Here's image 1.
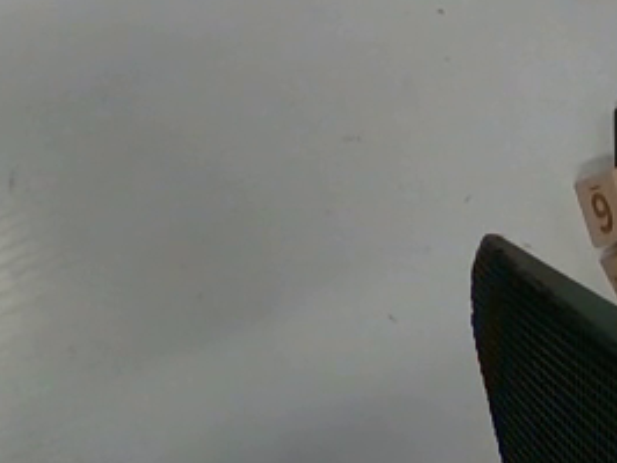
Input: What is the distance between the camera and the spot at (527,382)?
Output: Maybe 12.3 centimeters.
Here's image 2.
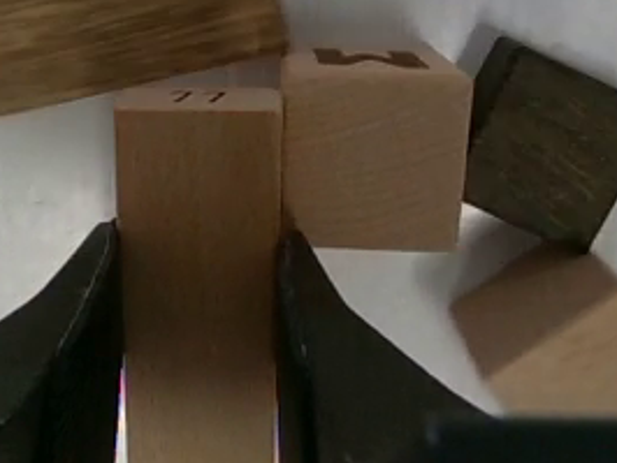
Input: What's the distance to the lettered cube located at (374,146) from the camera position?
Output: Estimated at 14.7 centimeters.
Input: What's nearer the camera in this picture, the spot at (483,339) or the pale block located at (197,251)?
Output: Should be the pale block located at (197,251).
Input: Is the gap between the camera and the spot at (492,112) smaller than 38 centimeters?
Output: yes
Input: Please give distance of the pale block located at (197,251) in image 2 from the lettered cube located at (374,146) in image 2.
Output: ~3.3 centimeters
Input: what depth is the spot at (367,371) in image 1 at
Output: Approximately 37.9 centimeters.
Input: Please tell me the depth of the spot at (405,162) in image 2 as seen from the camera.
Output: 14.8 centimeters from the camera.
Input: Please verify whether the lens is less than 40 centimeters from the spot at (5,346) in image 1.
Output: yes
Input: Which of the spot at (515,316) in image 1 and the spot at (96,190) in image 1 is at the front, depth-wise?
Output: Looks like the spot at (515,316) in image 1.
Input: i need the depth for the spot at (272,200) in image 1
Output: Close to 38.0 centimeters.
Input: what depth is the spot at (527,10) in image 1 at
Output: It's roughly 43.0 centimeters from the lens.
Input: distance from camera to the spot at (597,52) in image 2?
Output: Somewhere near 17.2 centimeters.
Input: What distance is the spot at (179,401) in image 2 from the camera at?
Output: Maybe 14.7 centimeters.
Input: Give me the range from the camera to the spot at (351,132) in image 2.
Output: It's about 14.6 centimeters away.
